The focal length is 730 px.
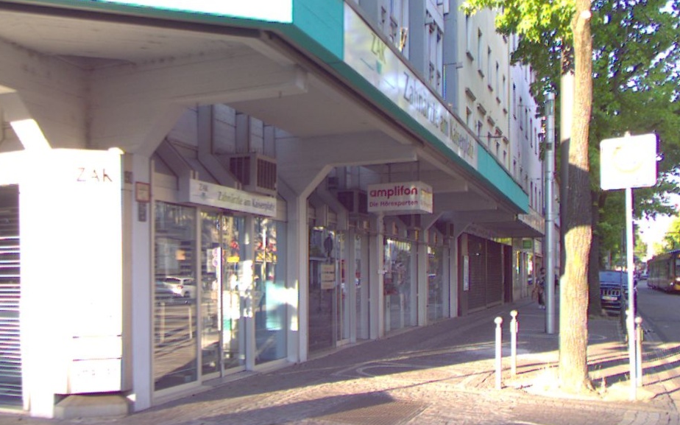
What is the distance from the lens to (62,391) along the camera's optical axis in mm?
7052

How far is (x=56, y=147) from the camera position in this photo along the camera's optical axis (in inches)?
280

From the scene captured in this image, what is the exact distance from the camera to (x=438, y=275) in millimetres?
25207

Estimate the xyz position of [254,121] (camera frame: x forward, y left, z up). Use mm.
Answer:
(11789, 1390, 1405)

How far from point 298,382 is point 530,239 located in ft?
123

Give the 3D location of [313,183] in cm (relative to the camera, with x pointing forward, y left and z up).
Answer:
(1429, 55, 52)

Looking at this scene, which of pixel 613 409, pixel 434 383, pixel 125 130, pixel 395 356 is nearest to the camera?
pixel 125 130

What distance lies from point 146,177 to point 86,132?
0.81 m

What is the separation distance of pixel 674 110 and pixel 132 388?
76.1ft

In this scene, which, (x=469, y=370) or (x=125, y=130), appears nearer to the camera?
(x=125, y=130)

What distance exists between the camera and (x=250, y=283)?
12.0 metres

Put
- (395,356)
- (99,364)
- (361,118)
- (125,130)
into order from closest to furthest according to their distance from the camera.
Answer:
(99,364) < (125,130) < (361,118) < (395,356)

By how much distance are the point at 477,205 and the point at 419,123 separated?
1072cm

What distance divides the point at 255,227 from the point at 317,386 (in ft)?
12.0

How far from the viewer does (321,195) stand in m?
14.3

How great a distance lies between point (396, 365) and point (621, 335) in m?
9.44

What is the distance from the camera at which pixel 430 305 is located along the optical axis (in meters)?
24.1

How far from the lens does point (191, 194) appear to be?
8663 millimetres

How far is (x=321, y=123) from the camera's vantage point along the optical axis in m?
11.3

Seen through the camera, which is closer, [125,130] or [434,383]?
[125,130]

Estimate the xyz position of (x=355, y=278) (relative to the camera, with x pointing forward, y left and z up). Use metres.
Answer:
(16.11, -0.31, -1.39)

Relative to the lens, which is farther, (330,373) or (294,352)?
(294,352)

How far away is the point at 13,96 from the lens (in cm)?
680
